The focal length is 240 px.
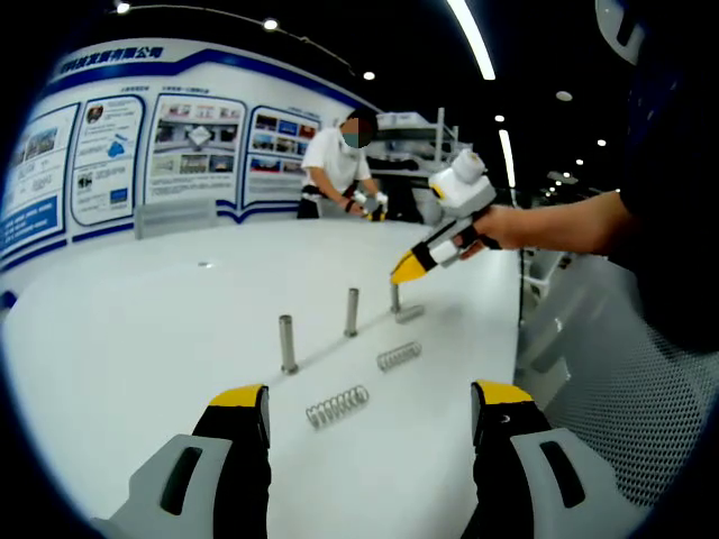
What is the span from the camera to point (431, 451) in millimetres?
136

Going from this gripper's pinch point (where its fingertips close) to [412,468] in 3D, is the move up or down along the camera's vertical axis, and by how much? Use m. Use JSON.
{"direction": "down", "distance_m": 0.075}

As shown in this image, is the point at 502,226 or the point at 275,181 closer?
the point at 502,226

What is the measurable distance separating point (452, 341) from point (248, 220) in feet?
8.219

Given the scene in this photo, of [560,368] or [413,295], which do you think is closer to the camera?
[560,368]

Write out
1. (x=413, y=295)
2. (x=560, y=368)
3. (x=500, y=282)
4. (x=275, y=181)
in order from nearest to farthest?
1. (x=560, y=368)
2. (x=413, y=295)
3. (x=500, y=282)
4. (x=275, y=181)

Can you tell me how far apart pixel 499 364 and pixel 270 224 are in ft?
3.830

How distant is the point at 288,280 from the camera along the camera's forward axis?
0.432 metres

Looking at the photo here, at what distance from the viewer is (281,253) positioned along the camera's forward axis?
611mm

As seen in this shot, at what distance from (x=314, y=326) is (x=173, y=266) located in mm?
411

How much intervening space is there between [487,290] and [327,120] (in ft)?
10.086

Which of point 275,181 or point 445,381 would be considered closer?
point 445,381

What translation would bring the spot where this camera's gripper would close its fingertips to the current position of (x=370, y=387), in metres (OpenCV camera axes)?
(0.001, 0.045, 0.087)

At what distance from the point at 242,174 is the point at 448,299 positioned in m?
2.385

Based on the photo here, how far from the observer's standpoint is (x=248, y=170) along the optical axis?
206.6cm

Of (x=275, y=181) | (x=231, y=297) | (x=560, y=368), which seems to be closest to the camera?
(x=560, y=368)

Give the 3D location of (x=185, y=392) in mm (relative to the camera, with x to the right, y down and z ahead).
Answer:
(-160, 104, 149)

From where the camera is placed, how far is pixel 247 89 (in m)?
1.645

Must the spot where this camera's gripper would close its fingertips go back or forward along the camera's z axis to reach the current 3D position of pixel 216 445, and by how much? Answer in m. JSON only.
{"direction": "back", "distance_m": 0.062}

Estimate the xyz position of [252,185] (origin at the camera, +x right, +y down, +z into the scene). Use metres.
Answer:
(-1.182, -0.943, 2.166)

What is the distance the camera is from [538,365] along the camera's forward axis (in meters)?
0.218

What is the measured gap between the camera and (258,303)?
33.0cm

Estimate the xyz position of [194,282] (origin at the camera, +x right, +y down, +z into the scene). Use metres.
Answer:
(-0.321, 0.012, 0.367)

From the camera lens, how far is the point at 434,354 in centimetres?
26.0

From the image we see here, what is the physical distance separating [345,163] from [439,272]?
1.204m

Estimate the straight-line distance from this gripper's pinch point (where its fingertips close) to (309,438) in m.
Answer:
0.080

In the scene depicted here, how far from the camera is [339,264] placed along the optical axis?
56.5 centimetres
